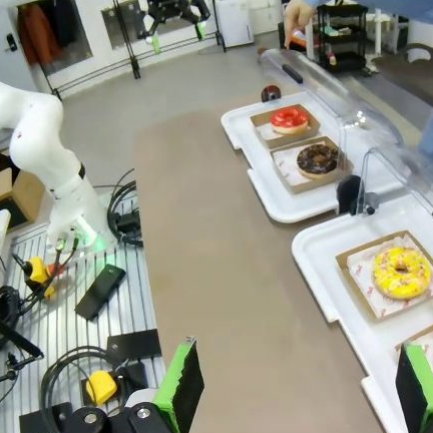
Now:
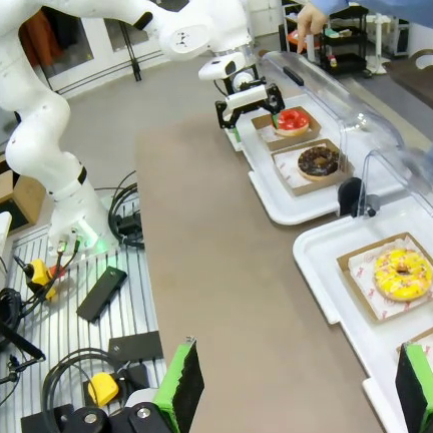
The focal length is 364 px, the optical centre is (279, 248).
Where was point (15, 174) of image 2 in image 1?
[14, 172]
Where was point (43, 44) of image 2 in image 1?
[42, 42]
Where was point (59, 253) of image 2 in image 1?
[58, 250]
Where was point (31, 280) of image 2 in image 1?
[30, 277]
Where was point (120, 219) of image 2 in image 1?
[119, 216]
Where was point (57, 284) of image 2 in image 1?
[56, 281]
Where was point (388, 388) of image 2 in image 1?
[388, 388]
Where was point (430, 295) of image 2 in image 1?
[429, 293]
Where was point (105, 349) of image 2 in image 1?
[104, 347]
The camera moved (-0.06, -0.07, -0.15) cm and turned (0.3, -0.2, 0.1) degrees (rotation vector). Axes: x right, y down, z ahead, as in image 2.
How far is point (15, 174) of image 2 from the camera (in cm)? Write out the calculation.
Same point in image 1: (14, 172)
Lens distortion: too large to triangulate
Depth ≈ 207.1 cm
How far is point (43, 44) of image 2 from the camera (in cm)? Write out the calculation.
Same point in image 1: (42, 42)
Lens distortion: too large to triangulate
Depth ≈ 279.8 cm
